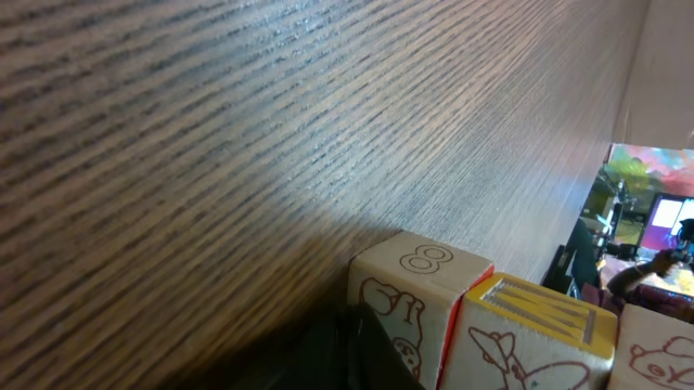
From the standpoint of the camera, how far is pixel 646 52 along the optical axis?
608 millimetres

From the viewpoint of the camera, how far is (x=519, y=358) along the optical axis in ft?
0.263

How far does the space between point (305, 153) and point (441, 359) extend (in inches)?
2.44

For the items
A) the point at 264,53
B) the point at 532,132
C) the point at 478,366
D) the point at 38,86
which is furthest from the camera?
the point at 532,132

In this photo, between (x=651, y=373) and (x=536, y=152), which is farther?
(x=536, y=152)

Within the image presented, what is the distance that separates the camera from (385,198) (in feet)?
0.343

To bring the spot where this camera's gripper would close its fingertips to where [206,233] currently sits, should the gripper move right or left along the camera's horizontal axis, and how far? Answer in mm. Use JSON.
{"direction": "left", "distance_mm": 24}

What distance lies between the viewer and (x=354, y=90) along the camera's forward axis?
0.082 meters

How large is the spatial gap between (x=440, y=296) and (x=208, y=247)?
5.4 cm

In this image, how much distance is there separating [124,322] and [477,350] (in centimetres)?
7.6

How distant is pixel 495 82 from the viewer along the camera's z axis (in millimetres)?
147

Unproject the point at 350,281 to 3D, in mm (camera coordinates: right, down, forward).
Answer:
(1, 24, 99)

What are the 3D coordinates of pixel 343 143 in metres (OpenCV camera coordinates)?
(-0.001, -0.013, 0.084)

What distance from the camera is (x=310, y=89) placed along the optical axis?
7.2 centimetres

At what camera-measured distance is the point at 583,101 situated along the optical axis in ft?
1.074

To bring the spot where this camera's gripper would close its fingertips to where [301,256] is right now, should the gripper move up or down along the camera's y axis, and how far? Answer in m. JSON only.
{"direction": "up", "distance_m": 0.020}

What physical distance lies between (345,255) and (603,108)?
512mm

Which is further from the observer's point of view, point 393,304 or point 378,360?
point 393,304

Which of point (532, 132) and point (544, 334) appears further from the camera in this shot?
point (532, 132)

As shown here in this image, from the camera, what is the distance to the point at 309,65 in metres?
0.071

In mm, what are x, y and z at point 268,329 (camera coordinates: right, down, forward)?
(-18, 31, 80)

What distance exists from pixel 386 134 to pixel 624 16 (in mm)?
458

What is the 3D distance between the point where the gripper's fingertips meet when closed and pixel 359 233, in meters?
0.024

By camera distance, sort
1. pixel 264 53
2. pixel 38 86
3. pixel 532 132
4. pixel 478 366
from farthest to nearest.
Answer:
pixel 532 132
pixel 478 366
pixel 264 53
pixel 38 86

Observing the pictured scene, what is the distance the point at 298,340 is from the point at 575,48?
27.4cm

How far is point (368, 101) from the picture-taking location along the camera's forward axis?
0.287ft

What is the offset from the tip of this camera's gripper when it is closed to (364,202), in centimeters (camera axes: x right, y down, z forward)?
(0.6, -3.2, 0.2)
